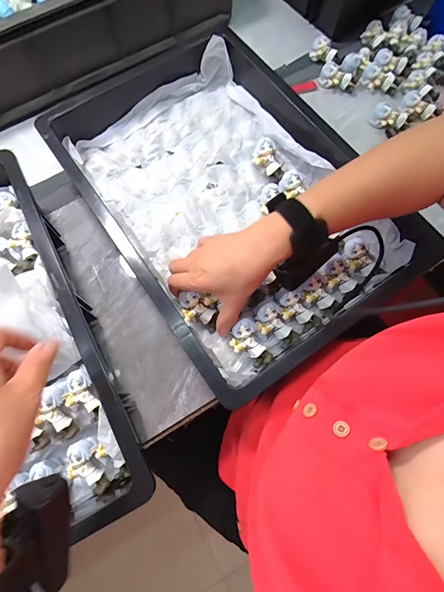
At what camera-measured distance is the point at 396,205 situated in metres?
0.301

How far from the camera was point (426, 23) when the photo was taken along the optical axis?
1.605 ft

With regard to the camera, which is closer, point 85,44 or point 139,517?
point 85,44

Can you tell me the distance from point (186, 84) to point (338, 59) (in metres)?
0.254

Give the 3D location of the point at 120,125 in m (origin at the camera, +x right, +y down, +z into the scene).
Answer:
(-0.154, -0.254, 0.464)

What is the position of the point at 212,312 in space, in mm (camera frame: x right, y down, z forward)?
(-12, 21, 367)

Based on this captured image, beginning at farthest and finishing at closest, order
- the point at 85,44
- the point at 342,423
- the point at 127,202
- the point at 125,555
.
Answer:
the point at 125,555, the point at 85,44, the point at 127,202, the point at 342,423

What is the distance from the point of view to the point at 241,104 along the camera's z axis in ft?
1.559

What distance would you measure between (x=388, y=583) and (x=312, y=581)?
0.126ft

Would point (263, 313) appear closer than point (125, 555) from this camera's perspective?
Yes

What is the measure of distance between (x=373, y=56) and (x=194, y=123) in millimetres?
306

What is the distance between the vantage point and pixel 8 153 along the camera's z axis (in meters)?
0.377

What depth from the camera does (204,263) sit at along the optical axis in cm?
32.2

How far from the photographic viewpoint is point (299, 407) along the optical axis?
26.1cm

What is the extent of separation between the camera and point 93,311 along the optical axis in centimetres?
40.9

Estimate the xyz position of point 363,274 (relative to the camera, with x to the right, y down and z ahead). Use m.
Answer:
(0.185, -0.026, 0.405)

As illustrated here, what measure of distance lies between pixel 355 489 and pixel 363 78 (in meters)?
0.580

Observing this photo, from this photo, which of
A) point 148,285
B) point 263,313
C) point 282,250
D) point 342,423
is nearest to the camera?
point 342,423

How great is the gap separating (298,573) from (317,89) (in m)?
0.620

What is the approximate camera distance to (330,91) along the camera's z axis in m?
0.517

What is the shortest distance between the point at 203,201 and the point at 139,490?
36.0 cm

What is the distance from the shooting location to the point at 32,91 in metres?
0.490

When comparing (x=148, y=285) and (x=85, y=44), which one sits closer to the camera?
(x=148, y=285)
